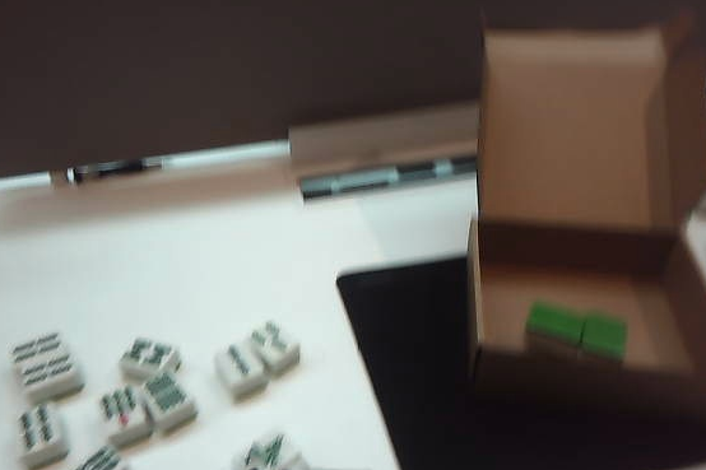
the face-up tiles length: 5 cm
